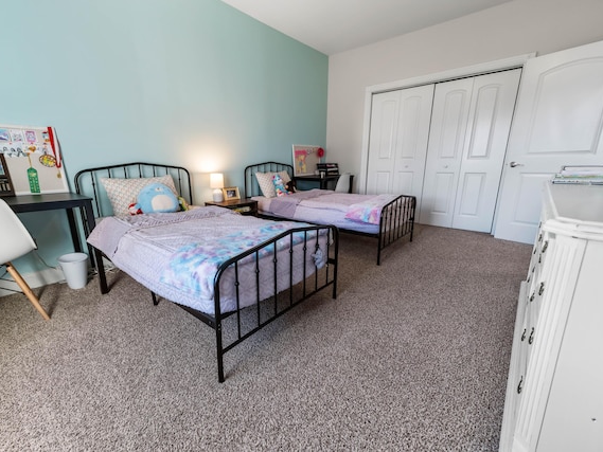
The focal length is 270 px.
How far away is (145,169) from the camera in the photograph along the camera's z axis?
8.95 feet

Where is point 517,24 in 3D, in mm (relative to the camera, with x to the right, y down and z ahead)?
(2455, -2293, 3148)

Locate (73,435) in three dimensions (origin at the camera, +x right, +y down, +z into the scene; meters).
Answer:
(-0.90, 0.83, 1.03)

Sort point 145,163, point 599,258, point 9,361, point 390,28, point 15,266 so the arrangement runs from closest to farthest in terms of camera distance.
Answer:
point 599,258, point 9,361, point 15,266, point 145,163, point 390,28

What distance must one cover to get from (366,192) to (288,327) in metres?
3.52

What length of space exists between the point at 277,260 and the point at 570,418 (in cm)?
119

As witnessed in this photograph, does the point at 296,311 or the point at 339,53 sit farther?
the point at 339,53

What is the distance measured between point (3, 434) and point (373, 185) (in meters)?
4.67

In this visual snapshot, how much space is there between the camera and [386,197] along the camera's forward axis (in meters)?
3.17

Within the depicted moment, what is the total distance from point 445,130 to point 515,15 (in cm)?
134

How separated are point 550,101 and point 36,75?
4.79 metres

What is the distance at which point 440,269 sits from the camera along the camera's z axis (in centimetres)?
264

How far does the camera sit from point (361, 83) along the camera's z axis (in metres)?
4.42

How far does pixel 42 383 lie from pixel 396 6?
4.50m

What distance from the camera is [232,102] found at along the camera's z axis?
336 centimetres

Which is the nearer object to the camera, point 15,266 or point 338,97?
point 15,266

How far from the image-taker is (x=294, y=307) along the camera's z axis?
1.82 metres

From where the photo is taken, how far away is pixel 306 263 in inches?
68.7

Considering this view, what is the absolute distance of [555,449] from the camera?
767 mm

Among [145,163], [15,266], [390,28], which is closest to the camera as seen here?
[15,266]

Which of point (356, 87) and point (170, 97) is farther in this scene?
point (356, 87)

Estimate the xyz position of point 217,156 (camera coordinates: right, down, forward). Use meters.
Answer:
(-1.06, -0.88, 3.34)

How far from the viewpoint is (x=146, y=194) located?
7.76 feet
